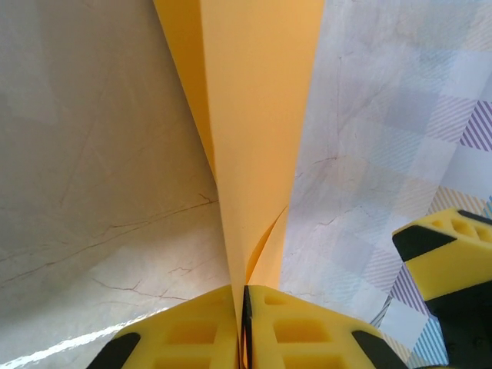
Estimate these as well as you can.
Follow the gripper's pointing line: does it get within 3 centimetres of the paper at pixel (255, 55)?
no
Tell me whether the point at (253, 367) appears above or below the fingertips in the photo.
below
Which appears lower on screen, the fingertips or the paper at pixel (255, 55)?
the fingertips
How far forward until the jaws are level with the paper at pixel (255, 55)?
0.046 metres
